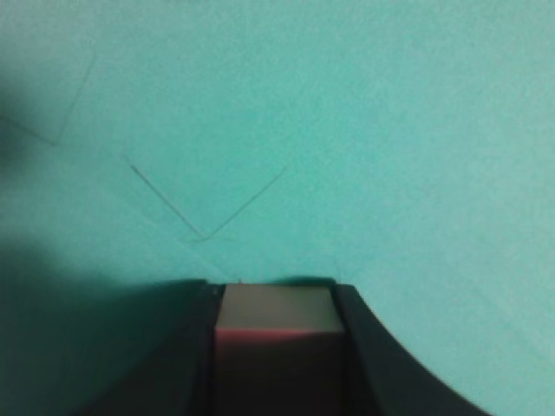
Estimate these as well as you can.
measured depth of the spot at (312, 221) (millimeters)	121
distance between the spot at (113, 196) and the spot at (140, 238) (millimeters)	14
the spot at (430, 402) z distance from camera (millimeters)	68
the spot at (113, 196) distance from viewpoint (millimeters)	119
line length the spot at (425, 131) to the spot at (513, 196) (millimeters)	32
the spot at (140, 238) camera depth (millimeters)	121
